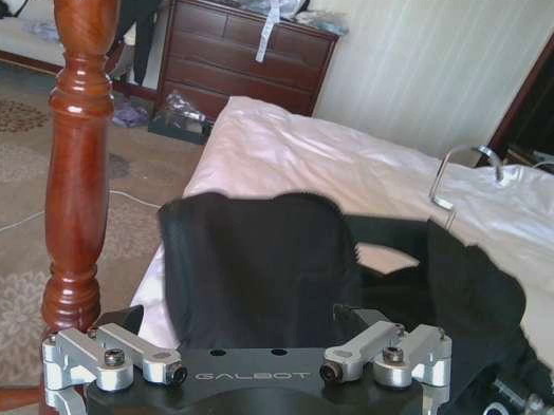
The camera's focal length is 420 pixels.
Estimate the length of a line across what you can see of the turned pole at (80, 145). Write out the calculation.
Real span ~ 7.1 cm
Edge pixels: (53, 144), (105, 146)
Span in pixels = sqrt((105 - 53)**2 + (146 - 144)**2) = 52 px
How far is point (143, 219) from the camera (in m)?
1.939
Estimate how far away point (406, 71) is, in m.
3.347
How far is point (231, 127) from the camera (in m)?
1.337
